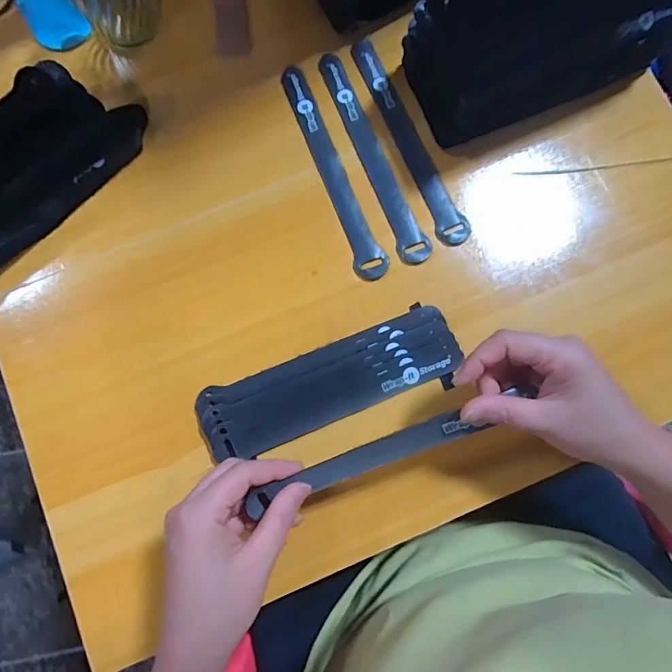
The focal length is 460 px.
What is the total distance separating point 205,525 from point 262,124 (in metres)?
0.335

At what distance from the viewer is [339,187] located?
0.392 meters

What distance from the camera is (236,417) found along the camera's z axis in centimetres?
35.0

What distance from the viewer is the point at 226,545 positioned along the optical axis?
258mm

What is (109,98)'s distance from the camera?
41.8cm

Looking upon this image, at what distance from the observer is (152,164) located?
402 mm

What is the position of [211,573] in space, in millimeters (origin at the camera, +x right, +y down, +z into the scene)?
(-68, 129, 250)

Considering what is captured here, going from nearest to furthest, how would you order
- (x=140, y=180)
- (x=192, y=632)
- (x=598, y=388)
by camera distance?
(x=192, y=632) → (x=598, y=388) → (x=140, y=180)

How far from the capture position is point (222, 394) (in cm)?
35.7

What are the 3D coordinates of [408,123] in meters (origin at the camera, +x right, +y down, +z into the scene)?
(0.064, -0.188, 0.406)

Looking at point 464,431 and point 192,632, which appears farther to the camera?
point 464,431

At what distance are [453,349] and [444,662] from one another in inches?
8.22

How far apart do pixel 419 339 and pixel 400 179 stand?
0.141 metres

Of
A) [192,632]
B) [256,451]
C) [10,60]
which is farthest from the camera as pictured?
[10,60]

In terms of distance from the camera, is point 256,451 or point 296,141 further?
point 296,141

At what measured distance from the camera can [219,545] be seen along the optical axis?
255 mm

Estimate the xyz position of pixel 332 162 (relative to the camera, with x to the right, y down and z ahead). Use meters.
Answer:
(-0.003, -0.150, 0.397)

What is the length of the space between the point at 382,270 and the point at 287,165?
128 mm

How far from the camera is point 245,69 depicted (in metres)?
0.427

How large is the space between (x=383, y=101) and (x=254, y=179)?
13.6 centimetres

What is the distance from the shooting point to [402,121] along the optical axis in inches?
15.98

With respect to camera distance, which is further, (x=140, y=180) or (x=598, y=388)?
(x=140, y=180)

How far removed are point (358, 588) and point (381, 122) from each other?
40.0 centimetres
